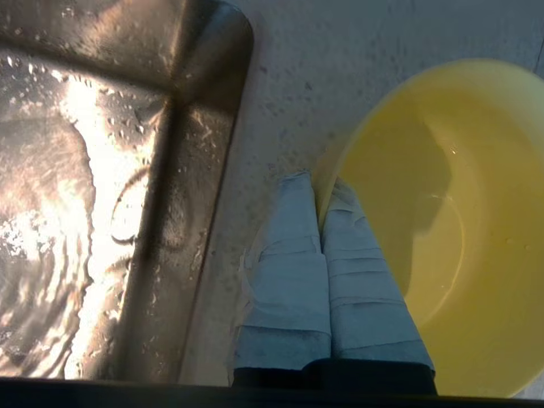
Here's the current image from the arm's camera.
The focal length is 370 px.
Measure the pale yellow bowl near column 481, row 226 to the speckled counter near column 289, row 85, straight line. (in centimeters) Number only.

12.2

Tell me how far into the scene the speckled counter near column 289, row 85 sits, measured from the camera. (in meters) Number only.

0.172

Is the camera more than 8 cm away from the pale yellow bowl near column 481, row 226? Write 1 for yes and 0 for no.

1

